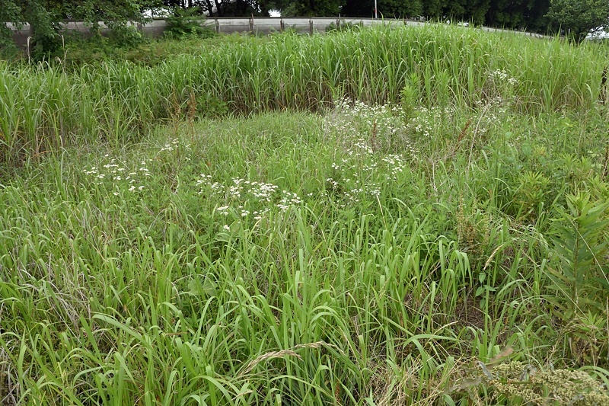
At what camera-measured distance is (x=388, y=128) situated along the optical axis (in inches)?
195

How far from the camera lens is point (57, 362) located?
2279 millimetres

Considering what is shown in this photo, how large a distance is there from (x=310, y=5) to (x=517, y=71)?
17.8m

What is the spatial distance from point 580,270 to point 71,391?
2377mm

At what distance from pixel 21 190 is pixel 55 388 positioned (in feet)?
8.78

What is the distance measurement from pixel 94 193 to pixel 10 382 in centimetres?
203

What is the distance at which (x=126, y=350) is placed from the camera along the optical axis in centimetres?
218

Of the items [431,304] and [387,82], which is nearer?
[431,304]

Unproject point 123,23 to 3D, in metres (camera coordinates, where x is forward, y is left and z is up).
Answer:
(9.96, 3.87, 3.83)

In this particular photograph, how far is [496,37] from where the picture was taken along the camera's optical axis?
7.45 meters

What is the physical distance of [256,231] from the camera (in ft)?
10.4

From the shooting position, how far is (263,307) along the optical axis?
235 cm

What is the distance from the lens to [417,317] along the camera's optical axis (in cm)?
257

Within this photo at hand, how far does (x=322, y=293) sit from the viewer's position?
2553mm

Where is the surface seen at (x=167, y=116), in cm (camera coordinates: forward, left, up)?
(670, 197, 125)

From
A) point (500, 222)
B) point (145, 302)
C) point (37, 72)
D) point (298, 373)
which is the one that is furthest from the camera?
point (37, 72)

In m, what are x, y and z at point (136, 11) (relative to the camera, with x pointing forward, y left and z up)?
(10.24, 3.70, 4.22)

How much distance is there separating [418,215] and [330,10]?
70.1 ft

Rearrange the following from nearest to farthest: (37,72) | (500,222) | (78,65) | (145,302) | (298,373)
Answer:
(298,373)
(145,302)
(500,222)
(37,72)
(78,65)

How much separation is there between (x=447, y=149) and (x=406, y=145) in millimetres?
478

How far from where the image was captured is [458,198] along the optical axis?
3.52m

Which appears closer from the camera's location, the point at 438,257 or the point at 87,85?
the point at 438,257

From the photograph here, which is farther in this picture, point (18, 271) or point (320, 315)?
point (18, 271)
